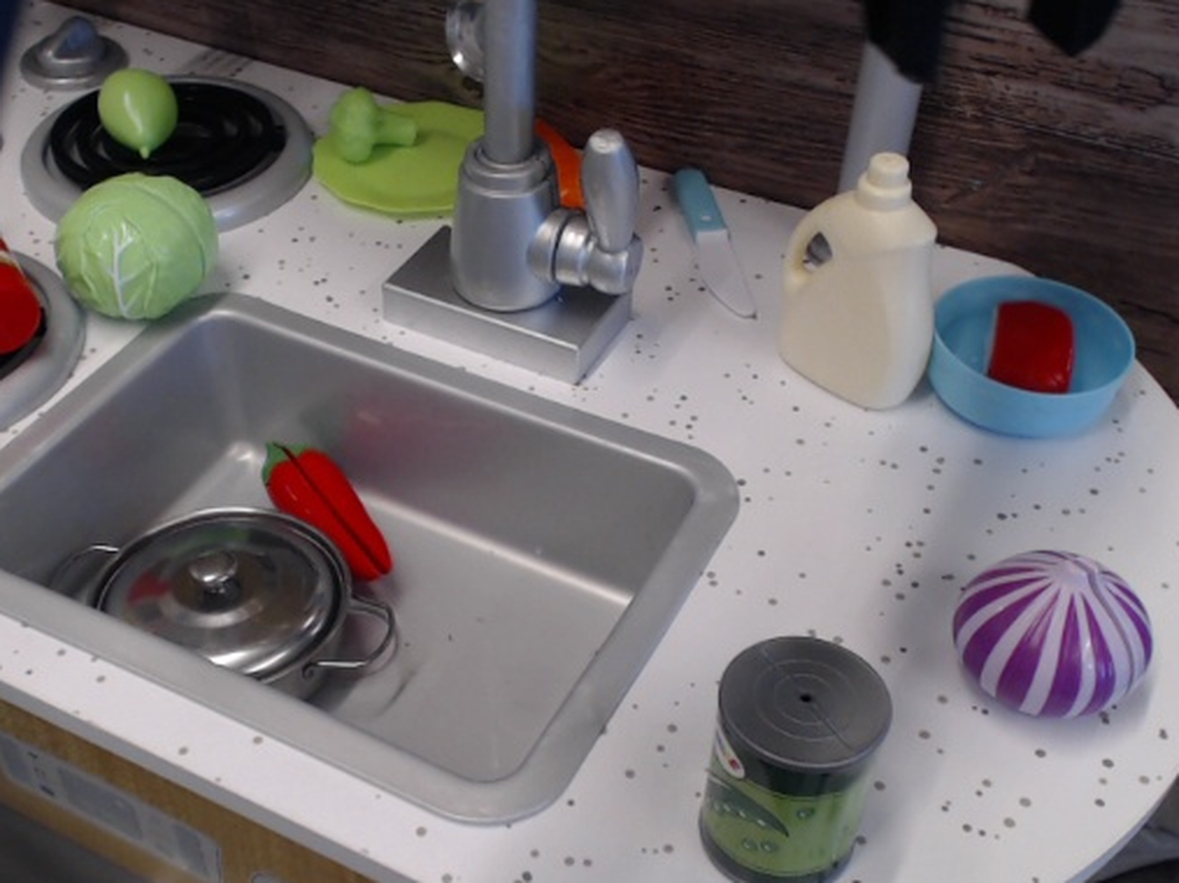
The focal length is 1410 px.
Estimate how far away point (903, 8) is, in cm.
39.8
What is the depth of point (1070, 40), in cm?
42.9
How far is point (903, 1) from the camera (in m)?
0.396
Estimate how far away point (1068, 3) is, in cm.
42.6
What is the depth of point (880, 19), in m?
0.424
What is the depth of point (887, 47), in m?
0.426
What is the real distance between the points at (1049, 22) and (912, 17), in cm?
6.6
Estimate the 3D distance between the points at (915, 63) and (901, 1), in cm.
2.2
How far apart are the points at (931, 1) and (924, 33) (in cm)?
1.0
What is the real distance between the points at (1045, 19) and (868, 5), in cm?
6.2
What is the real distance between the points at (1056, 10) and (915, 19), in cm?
6.3
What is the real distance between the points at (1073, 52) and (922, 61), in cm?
5.4
